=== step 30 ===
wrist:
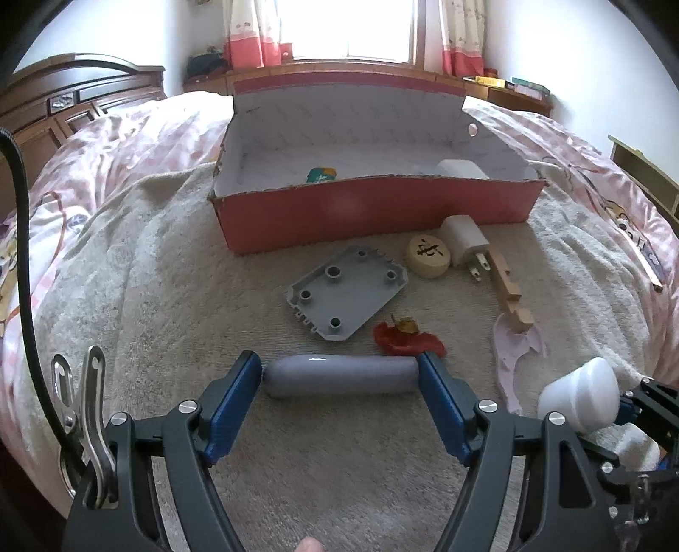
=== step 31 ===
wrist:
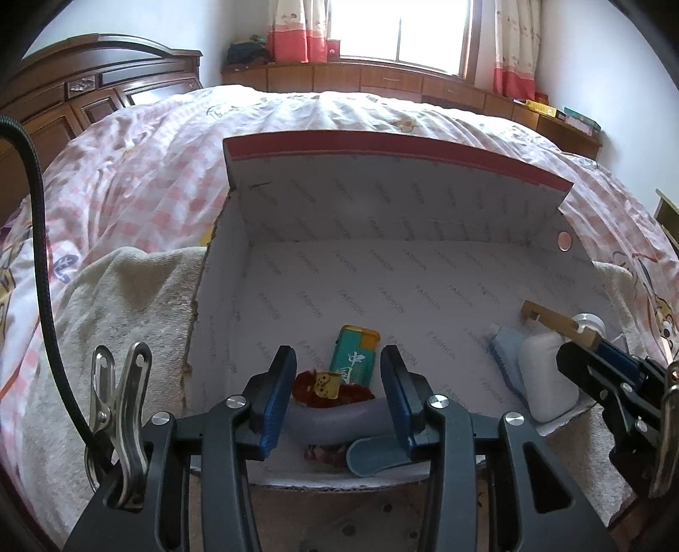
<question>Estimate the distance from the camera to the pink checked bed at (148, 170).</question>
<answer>about 0.322 meters</answer>
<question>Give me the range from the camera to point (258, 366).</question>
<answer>about 0.142 meters</answer>
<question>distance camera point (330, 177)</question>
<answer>about 0.156 meters</answer>
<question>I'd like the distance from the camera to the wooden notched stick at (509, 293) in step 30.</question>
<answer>about 0.138 meters</answer>
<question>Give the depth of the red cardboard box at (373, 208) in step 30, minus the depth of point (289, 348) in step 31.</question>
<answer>0.049 meters</answer>
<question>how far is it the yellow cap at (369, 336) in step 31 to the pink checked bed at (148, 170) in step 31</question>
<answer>about 0.443 meters</answer>
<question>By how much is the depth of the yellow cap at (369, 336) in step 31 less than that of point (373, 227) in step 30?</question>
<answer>0.030 meters</answer>
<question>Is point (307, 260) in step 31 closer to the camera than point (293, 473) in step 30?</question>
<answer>no</answer>
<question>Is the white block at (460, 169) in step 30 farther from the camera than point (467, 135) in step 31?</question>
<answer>no</answer>
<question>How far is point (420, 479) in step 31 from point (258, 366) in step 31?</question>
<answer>about 0.106 meters</answer>
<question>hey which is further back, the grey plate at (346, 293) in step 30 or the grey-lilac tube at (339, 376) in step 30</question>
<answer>the grey plate</answer>
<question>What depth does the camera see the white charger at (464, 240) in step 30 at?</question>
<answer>about 0.153 meters</answer>
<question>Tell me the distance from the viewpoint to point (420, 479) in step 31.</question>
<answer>about 0.072 meters</answer>
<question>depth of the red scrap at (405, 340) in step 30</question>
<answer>about 0.126 meters</answer>
